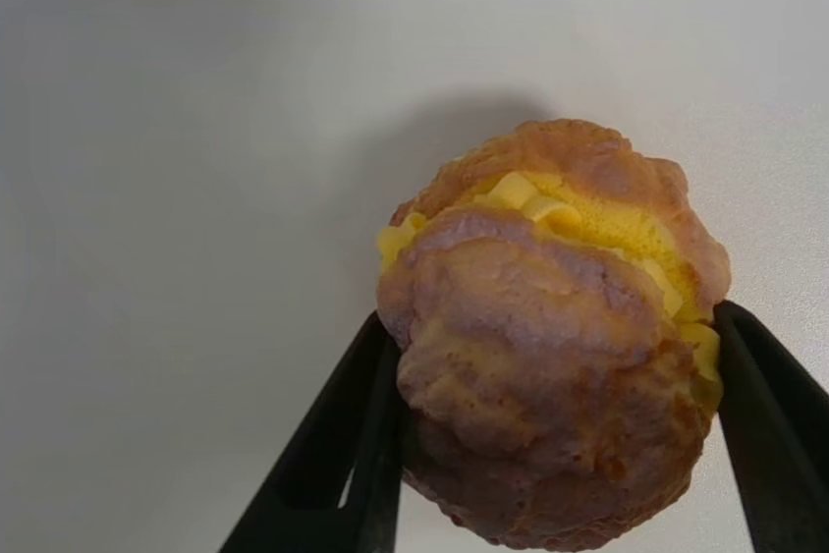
Hey, how wide's the bun seen at (x=552, y=336)?
5.3 centimeters.
From the camera, how far is the bun seen at (x=552, y=336)?
8.7 centimeters.
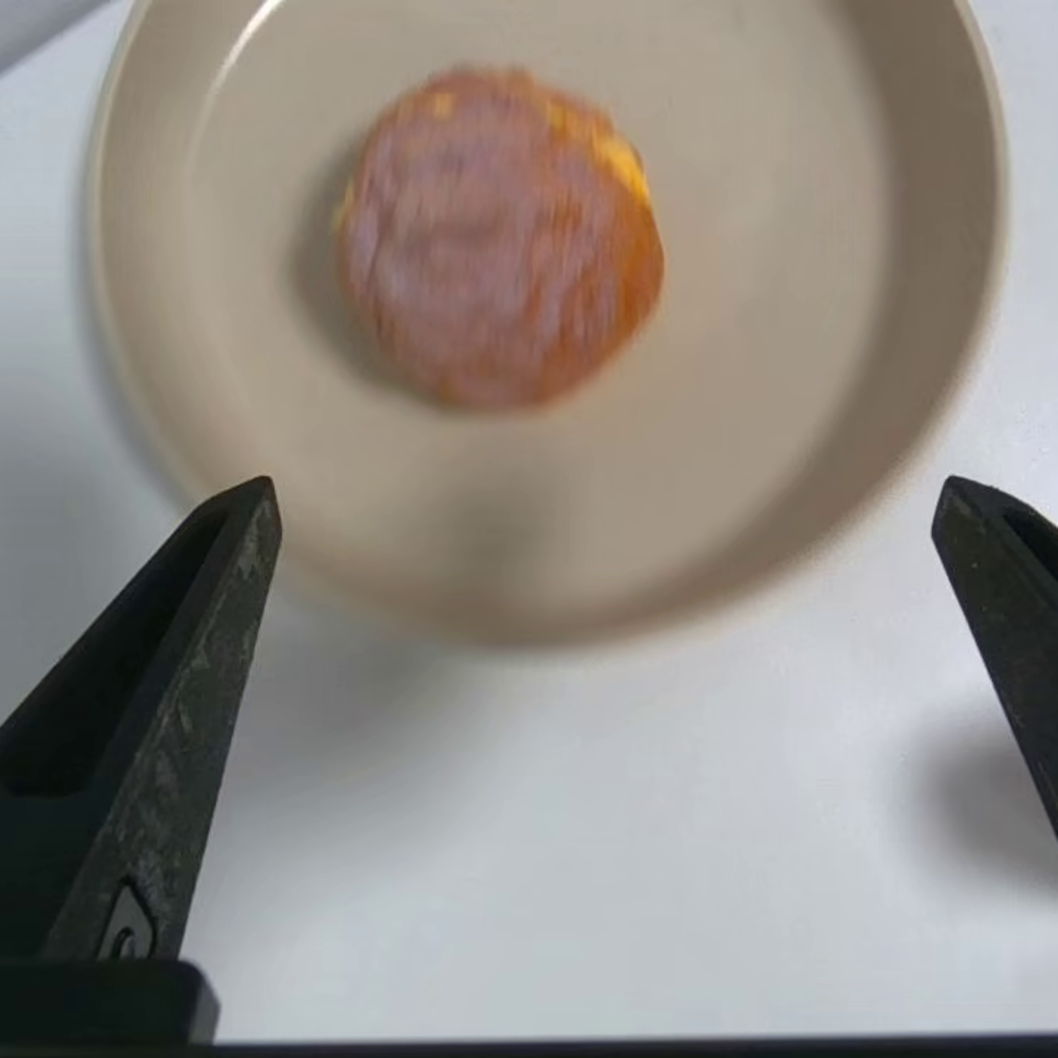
From the camera, how far is the bun seen at (x=497, y=238)?
21.1 centimeters.
